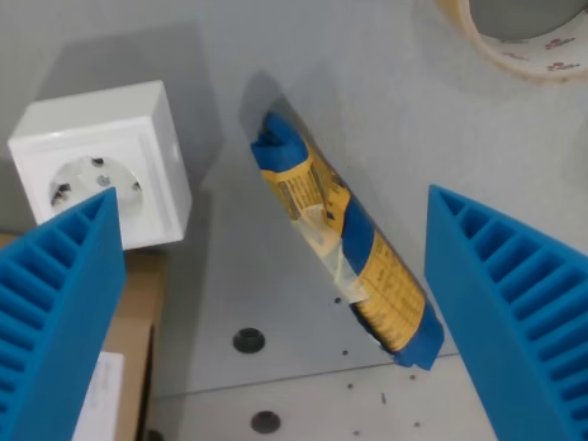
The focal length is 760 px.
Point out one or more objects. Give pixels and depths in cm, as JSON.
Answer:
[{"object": "grey table", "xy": [14, 31], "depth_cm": 33.4}, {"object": "counter", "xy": [14, 5], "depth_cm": 32.9}, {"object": "white socket", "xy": [103, 164], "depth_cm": 33.2}, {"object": "blue bag", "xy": [341, 242], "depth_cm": 35.8}]

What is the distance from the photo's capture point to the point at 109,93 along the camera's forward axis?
1.133 feet

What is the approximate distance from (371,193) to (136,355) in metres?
0.139

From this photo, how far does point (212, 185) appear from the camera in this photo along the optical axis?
0.376m

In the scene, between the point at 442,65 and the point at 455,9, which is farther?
the point at 442,65

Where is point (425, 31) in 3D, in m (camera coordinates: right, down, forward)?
(0.059, -0.086, 0.346)

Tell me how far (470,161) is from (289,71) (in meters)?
0.101

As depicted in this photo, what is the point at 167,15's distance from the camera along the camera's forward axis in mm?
335

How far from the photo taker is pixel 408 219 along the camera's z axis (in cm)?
39.3

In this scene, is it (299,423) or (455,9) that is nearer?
(455,9)

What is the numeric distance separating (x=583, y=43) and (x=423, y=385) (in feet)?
0.695

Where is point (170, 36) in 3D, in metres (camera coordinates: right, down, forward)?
(-0.055, -0.083, 0.340)

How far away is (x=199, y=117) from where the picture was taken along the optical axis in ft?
1.178

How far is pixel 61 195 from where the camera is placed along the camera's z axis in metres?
0.332

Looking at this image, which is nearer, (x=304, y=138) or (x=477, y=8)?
(x=477, y=8)

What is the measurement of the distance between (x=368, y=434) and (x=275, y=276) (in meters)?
0.124

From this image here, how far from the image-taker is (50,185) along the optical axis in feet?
1.054

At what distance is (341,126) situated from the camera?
0.366 m
